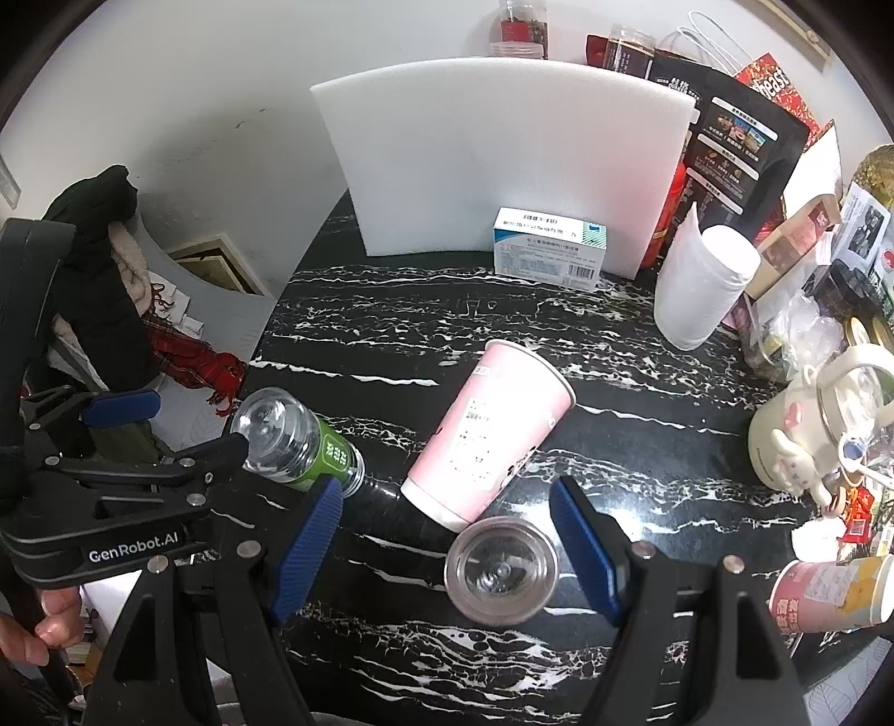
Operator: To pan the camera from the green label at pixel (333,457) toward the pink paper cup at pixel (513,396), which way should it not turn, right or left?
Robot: Left.
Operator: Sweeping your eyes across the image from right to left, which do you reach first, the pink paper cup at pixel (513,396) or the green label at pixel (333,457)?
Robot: The pink paper cup.
